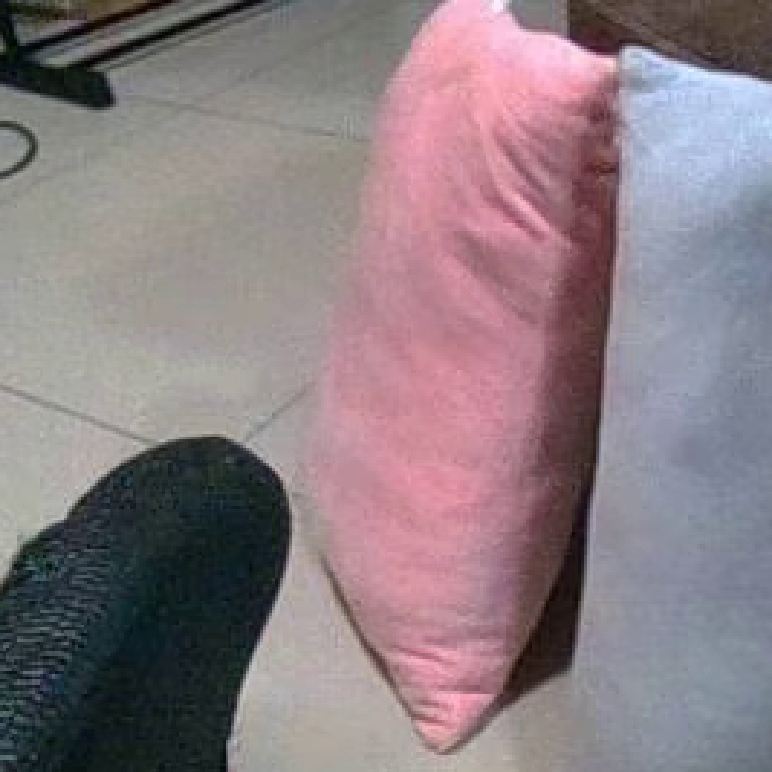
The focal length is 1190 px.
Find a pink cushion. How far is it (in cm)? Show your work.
Pixel: (461, 371)
Opposite edges: (407, 707), (520, 31)
Size in the image = √((520 - 407)² + (707 - 31)²) = 685 px
Physical size ≈ 39.0 cm
Distance from the camera = focal length · physical size / size in the image = 1190 · 39.0 / 685 = 67.8 cm
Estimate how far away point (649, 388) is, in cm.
46.4
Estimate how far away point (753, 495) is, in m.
0.427
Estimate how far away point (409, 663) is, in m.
0.697
